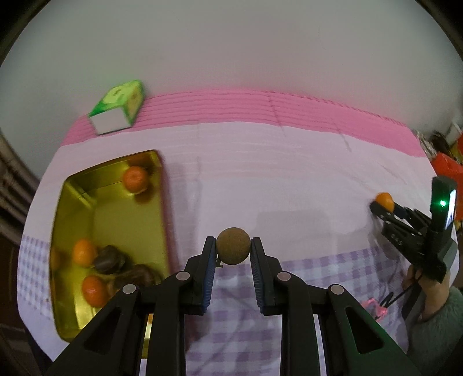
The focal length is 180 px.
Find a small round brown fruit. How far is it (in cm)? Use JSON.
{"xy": [233, 245], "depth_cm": 11.1}
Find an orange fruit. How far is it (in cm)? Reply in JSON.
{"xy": [385, 200], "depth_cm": 20.6}
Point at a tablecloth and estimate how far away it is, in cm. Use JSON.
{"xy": [260, 185], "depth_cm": 24.3}
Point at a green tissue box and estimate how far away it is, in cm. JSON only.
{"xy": [119, 107], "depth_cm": 26.4}
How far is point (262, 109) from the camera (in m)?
0.342
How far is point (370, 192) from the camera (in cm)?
24.5
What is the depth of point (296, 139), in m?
0.299
